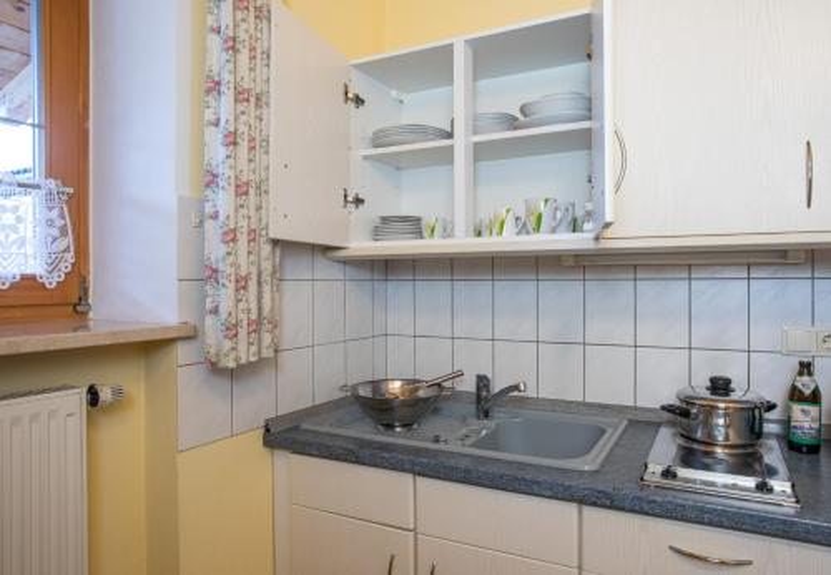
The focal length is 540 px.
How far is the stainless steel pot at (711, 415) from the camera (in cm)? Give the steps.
Endpoints: (659, 407), (777, 406)
Real size ≈ 28.2 cm
Size in the image = √((777 - 659)² + (407 - 406)²) = 118 px
Depth = focal length · real size / size in the image = 540 · 28.2 / 118 = 129.1 cm
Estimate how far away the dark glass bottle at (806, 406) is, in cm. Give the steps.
Endpoints: (804, 359), (804, 453)
Real size ≈ 22.9 cm
Size in the image = 453 - 359 = 94 px
Depth = focal length · real size / size in the image = 540 · 22.9 / 94 = 131.6 cm
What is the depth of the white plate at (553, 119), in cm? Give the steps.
Endpoints: (517, 122), (590, 114)
Real size ≈ 20.1 cm
Size in the image = √((590 - 517)² + (122 - 114)²) = 73 px
Depth = focal length · real size / size in the image = 540 · 20.1 / 73 = 148.7 cm
